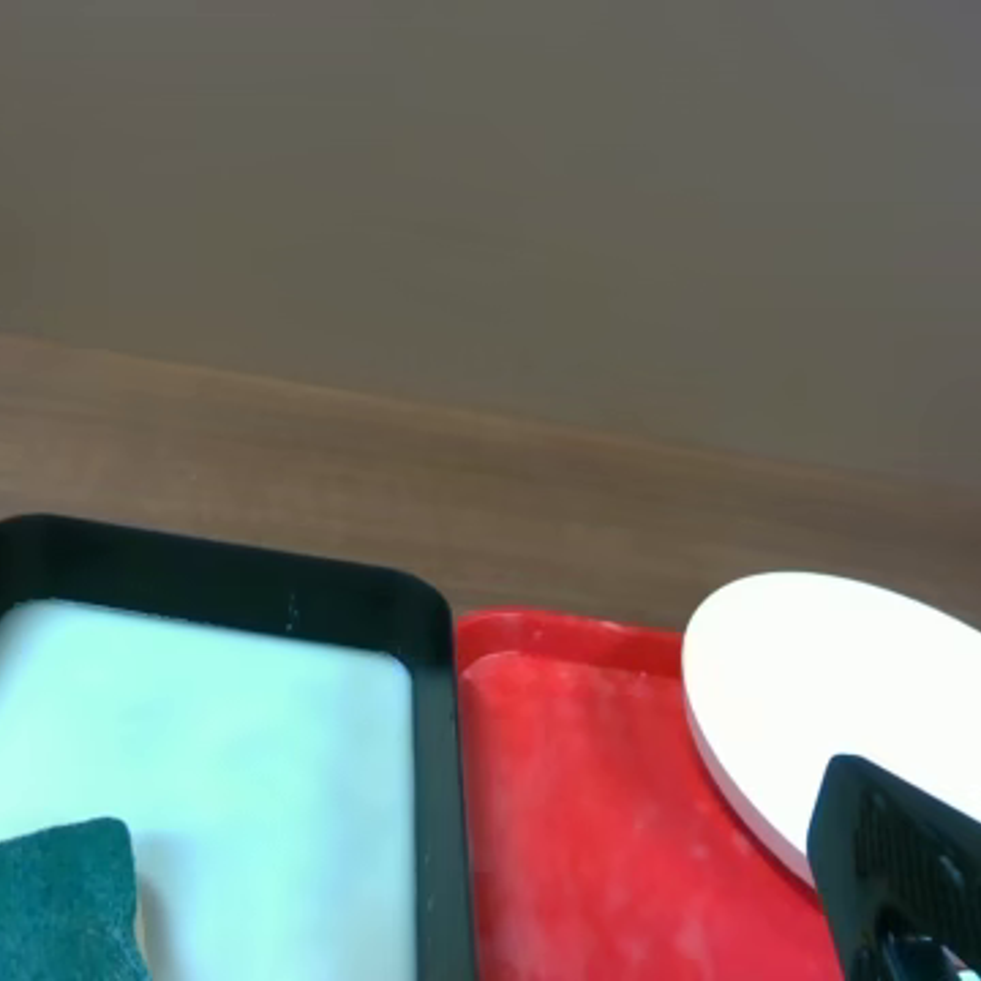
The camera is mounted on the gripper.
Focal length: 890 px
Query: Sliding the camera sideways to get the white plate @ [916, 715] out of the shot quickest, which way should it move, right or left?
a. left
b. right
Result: a.
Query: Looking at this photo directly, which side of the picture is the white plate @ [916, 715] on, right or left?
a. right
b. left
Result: a.
